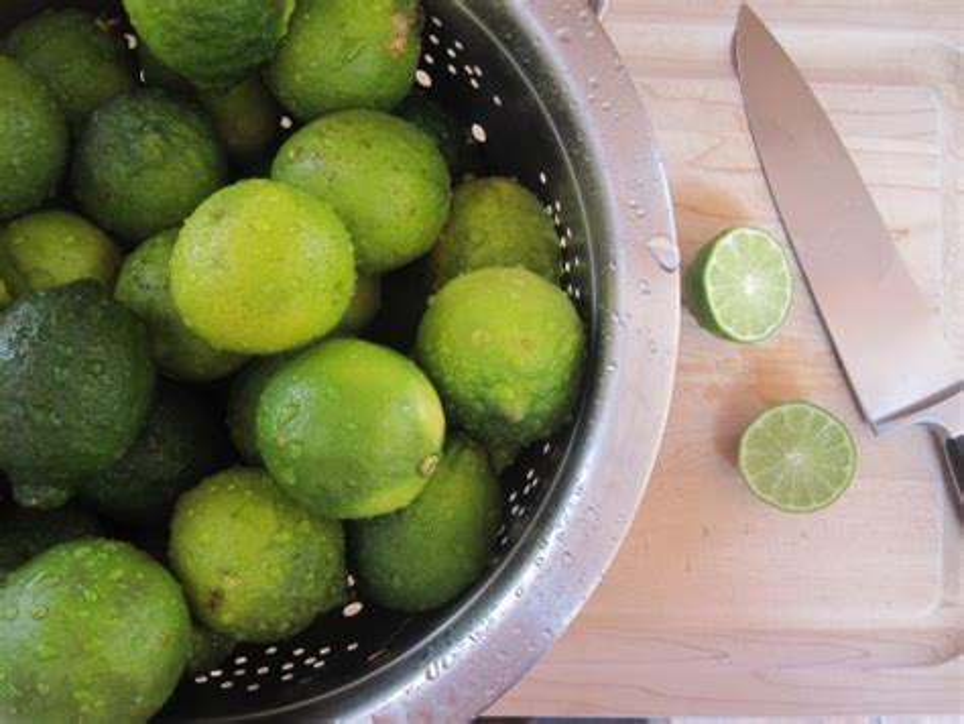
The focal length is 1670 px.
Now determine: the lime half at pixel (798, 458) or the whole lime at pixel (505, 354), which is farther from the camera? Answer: The lime half
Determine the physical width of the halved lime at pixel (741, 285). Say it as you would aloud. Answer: Five centimetres
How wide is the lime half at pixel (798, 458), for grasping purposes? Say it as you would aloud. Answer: Five centimetres
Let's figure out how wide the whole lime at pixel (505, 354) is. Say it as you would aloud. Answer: Five centimetres
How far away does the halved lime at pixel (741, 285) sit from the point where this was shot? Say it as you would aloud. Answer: Sixty-seven centimetres
